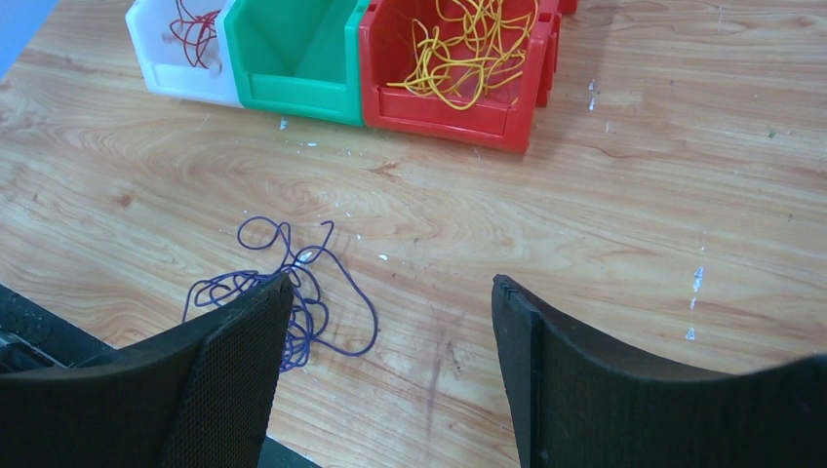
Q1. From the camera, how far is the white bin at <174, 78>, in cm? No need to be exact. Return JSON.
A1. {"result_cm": 38}

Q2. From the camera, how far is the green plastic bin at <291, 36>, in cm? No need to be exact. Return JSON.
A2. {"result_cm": 37}

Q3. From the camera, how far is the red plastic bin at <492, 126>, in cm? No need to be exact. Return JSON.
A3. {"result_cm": 27}

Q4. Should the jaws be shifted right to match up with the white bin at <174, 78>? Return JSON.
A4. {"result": false}

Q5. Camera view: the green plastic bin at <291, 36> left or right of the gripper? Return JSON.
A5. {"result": "left"}

